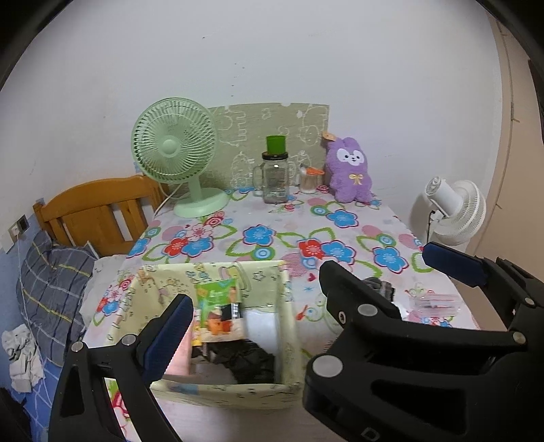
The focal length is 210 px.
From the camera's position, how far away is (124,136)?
21.17 inches

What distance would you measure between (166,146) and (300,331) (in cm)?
44.3

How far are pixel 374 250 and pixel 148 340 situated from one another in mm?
434

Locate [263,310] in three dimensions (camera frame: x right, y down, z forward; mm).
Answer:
(-15, 104, 286)

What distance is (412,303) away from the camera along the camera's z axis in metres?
0.287

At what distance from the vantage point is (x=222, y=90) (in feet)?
1.673

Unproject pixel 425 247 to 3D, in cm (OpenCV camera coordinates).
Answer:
(11.6, 0.7, 12.9)

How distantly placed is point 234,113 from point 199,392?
0.672m

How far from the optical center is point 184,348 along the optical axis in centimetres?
20.4

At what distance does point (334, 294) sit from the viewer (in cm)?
8.0

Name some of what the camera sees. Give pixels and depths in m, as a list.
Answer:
- black cloth [250,360]: 0.193 m
- green tissue pack [218,306]: 0.222 m
- purple plush rabbit [350,173]: 0.564 m
- pink packet [179,360]: 0.191 m
- green desk fan [177,150]: 0.397 m
- yellow fabric storage box [218,391]: 0.124 m

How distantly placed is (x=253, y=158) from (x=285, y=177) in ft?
0.563

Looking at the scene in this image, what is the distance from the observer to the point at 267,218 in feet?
1.723

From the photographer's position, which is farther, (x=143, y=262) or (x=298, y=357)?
(x=143, y=262)

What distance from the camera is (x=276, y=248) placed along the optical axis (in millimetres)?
427

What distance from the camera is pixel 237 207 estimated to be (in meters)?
0.581

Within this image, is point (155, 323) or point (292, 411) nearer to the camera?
point (155, 323)

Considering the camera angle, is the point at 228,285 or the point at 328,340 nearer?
the point at 228,285
